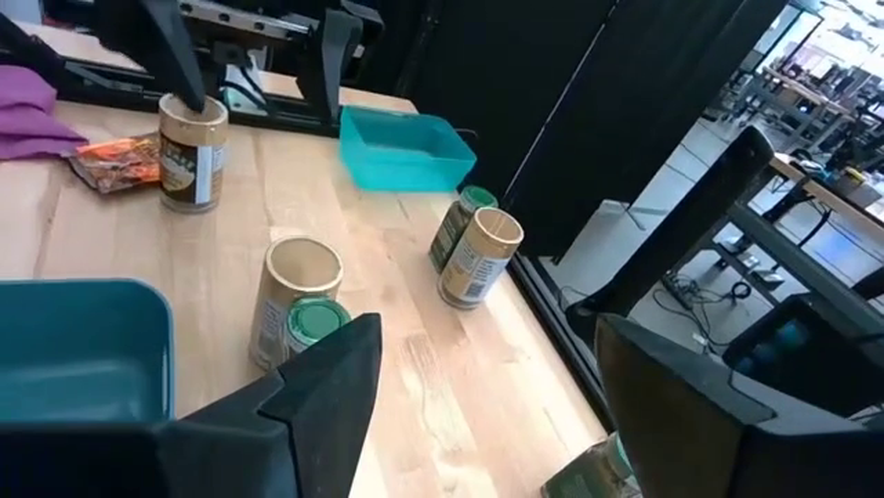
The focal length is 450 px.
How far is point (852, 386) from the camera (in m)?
1.816
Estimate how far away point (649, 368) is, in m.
0.080
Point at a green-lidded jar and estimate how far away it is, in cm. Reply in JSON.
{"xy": [477, 198], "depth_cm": 51.5}
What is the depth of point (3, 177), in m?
0.417
